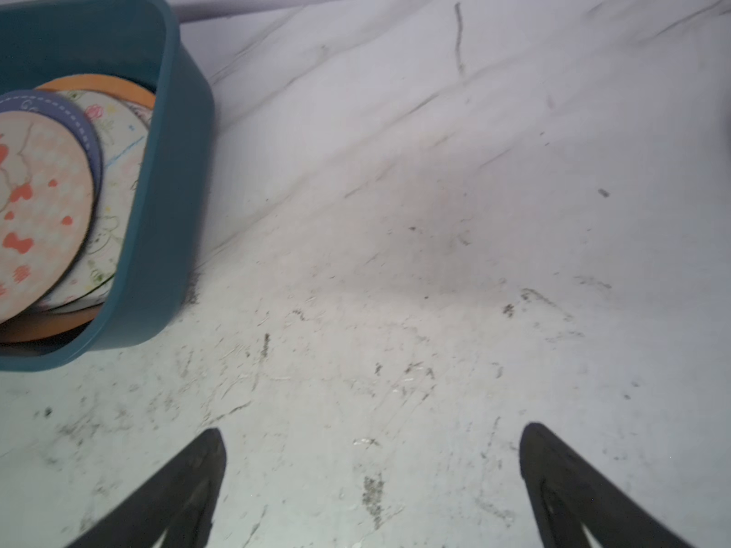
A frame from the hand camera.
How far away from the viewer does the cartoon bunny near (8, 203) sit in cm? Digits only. 23.8
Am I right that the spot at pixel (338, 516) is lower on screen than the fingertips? yes
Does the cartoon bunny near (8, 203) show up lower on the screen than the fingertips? no
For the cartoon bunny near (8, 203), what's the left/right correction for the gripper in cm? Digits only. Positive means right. -28.2
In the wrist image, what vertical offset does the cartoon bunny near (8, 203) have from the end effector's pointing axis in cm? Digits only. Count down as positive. -2.4
